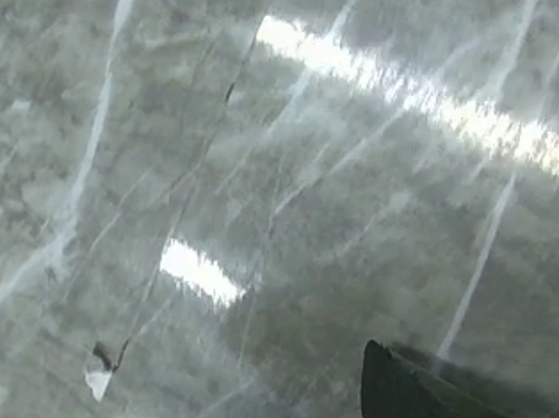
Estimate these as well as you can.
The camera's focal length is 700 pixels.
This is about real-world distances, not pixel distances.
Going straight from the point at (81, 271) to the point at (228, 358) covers 0.05 meters.
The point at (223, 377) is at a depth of 0.17 meters.
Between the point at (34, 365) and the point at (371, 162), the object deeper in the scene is the point at (34, 365).
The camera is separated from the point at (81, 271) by 0.20 meters.
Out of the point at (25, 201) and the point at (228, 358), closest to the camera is the point at (228, 358).
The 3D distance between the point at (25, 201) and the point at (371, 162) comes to 0.11 meters.
